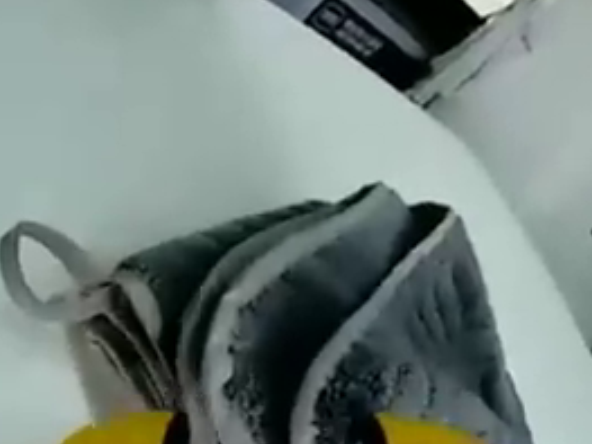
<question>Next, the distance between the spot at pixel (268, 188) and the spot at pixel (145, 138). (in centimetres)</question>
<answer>~8.6 centimetres.</answer>
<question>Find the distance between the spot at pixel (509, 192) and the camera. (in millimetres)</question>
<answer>~2434 millimetres.</answer>
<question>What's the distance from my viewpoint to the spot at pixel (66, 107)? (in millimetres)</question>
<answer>~195 millimetres.</answer>
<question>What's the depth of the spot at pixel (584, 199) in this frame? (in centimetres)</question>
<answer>~230.3 centimetres.</answer>
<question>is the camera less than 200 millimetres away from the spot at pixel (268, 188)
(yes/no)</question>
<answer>No.</answer>
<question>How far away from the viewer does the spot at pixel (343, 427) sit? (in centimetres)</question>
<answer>~11.5 centimetres.</answer>
